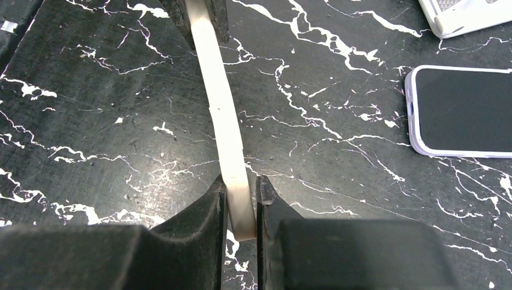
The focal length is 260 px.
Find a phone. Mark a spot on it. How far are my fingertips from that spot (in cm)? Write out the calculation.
Where the fingertips would meet: at (242, 178), depth ≈ 14.9 cm
Phone: at (459, 96), depth ≈ 21.6 cm
Forward = object depth - fingertip depth = 21.6 - 14.9 = 6.7 cm
Right of the fingertips ≈ 17.7 cm
Down from the fingertips ≈ -6.0 cm
Distance = sqrt(forward^2 + right^2 + down^2) = sqrt(6.7^2 + 17.7^2 + (-6.0)^2) = 19.9 cm
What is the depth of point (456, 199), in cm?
21.2
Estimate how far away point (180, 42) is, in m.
0.22
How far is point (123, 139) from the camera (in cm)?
20.0
